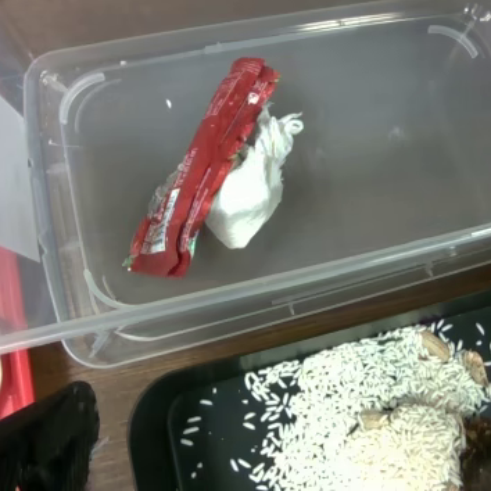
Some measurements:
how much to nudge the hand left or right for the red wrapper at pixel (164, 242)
left: 7.0 centimeters
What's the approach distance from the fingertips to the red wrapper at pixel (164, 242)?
11.9 centimeters
